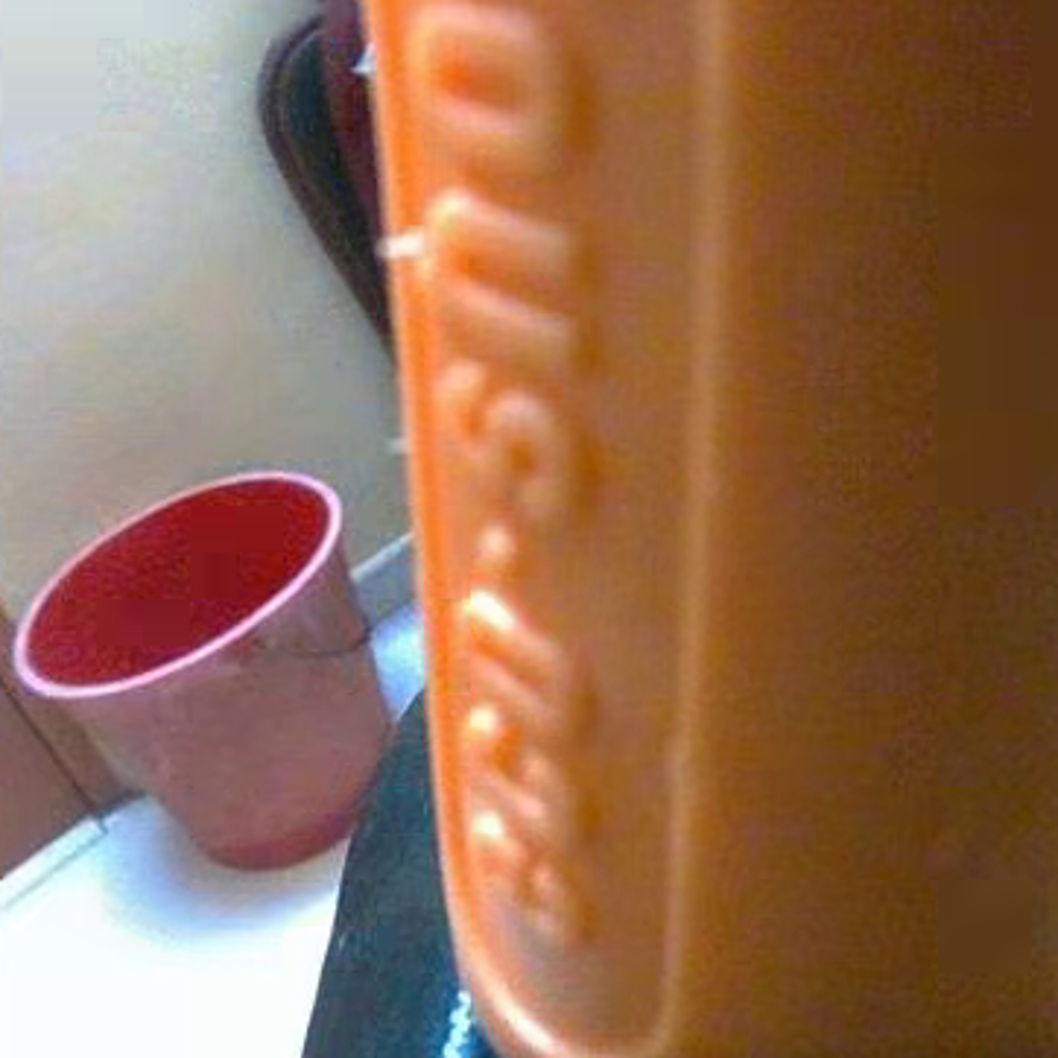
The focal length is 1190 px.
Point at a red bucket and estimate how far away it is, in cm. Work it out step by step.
Location: (217, 720)
Endpoints: (130, 778), (340, 554)
Size in the image = √((340 - 130)² + (778 - 554)²) = 307 px
Real size ≈ 26.6 cm
Distance = focal length × real size / size in the image = 1190 × 26.6 / 307 = 103.1 cm
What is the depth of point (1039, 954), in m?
0.062
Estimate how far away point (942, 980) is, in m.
0.062
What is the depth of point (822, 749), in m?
0.056
